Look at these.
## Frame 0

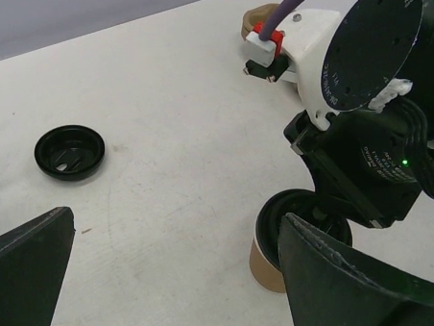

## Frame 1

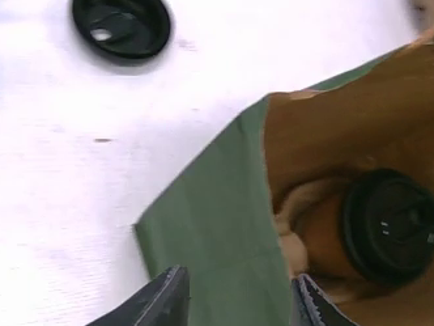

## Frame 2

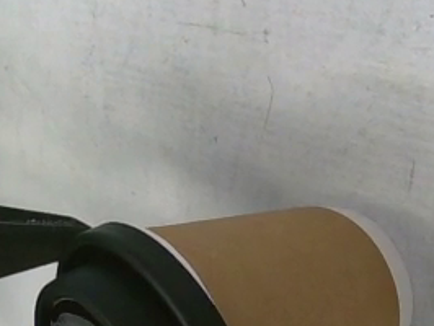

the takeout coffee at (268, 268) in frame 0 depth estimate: 38 cm
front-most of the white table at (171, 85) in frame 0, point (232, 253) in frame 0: Point (232, 253) in frame 0
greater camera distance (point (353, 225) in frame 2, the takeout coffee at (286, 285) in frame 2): Point (353, 225) in frame 2
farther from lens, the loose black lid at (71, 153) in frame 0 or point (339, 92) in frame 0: The loose black lid at (71, 153) in frame 0
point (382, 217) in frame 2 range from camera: 22 cm
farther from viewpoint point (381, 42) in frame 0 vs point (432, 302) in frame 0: Point (381, 42) in frame 0
